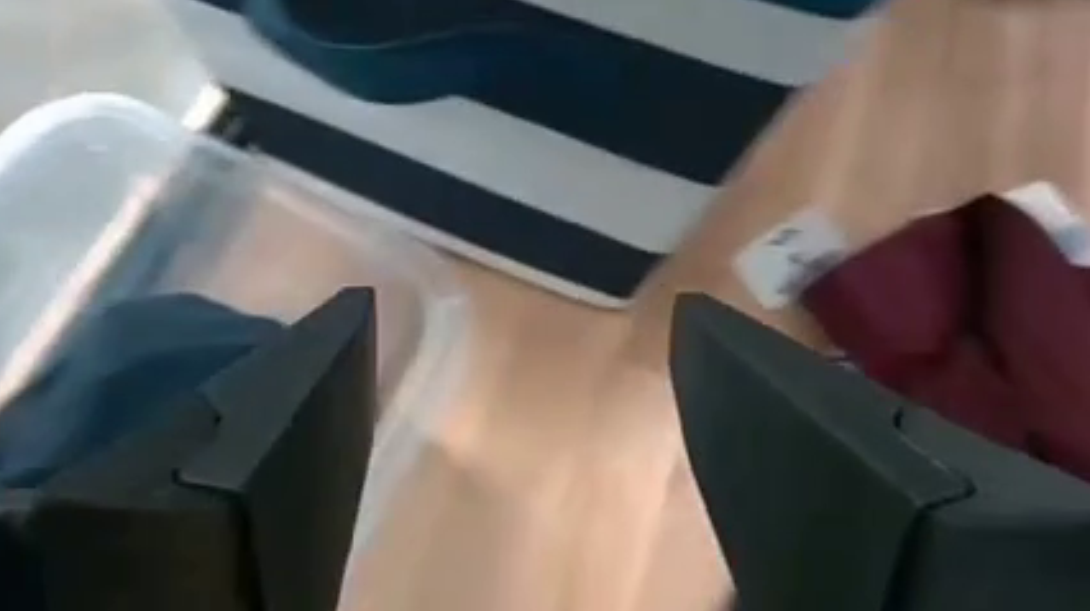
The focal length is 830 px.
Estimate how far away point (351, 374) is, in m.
0.08
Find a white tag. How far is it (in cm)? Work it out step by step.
Location: (794, 254)
Edges: (770, 231), (810, 281)
Size in the image = sqrt((810 - 770)^2 + (281 - 231)^2) = 64 px
True size ≈ 3.3 cm
Distance = focal length * true size / size in the image = 830 * 3.3 / 64 = 42.8 cm
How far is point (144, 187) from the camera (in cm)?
34.7
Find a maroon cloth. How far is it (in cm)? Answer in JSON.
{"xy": [963, 315], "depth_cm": 40.7}
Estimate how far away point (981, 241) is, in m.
0.42
